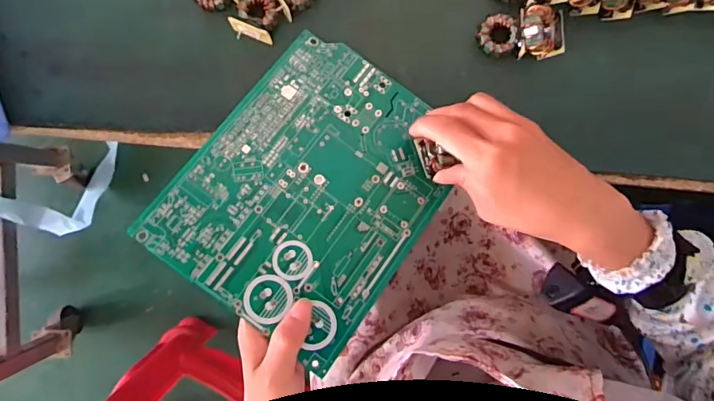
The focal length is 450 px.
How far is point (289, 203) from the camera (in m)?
0.35
